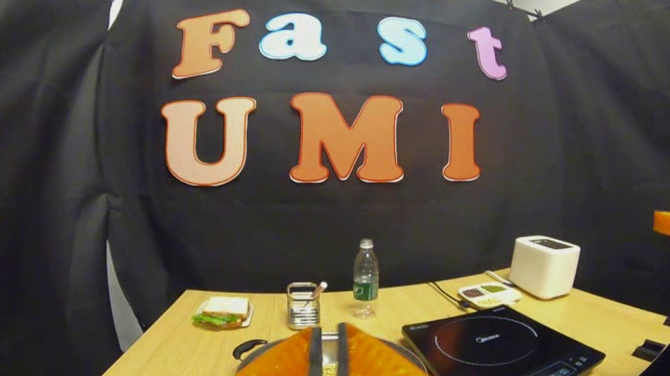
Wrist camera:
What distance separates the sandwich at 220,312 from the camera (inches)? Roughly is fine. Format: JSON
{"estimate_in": 23}
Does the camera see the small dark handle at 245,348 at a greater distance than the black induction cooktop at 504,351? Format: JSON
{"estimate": true}
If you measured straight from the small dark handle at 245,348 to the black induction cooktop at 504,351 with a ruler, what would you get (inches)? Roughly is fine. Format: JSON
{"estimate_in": 19}
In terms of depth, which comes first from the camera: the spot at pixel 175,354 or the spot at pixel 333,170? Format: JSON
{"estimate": "spot at pixel 175,354"}
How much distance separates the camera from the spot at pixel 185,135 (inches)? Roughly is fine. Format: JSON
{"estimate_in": 34}
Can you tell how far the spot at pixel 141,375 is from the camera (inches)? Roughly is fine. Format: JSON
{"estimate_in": 13}
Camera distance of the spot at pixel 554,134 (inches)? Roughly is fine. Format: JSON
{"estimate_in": 39}
